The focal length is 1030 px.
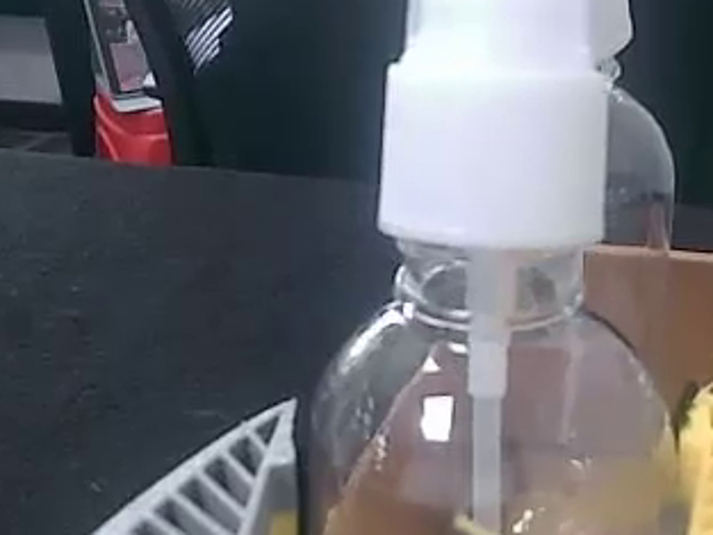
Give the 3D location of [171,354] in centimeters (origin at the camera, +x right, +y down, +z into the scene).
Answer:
(-5.0, 2.3, 28.7)

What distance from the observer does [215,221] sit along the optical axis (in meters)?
0.35

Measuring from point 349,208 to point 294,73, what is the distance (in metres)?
0.25

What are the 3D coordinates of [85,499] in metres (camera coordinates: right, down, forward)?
(-0.061, 0.052, 0.241)

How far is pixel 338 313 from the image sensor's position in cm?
30.1

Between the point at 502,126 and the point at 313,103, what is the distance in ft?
1.65

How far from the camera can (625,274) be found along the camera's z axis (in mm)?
172

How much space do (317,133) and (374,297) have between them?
30.9 cm

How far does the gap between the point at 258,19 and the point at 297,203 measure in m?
0.26

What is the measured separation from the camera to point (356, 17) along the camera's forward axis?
1.791 ft

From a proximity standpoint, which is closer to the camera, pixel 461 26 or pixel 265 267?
pixel 461 26

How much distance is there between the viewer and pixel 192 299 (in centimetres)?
31.0

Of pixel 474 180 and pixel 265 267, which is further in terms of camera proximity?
pixel 265 267

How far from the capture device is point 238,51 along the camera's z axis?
0.61 m

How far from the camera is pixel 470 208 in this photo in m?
0.10

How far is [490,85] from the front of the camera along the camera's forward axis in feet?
0.32

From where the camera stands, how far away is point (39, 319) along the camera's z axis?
303mm

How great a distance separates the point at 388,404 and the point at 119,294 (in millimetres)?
216

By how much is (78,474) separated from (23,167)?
17.4cm

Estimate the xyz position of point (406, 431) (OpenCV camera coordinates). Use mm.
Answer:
(5, 17, 109)
